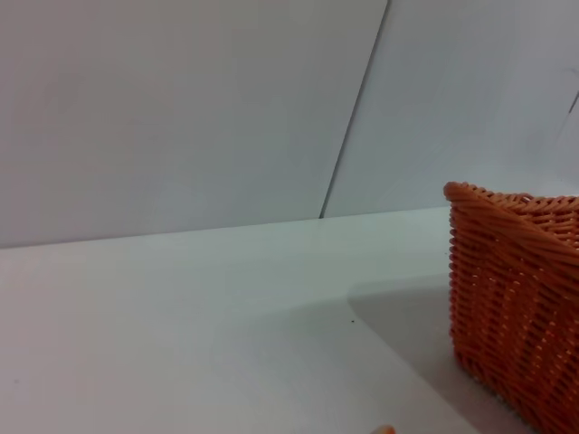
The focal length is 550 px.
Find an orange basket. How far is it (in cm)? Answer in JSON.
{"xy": [516, 241], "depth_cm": 24.8}
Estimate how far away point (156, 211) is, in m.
0.348
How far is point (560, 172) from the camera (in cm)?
67.8
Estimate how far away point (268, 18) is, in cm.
32.7
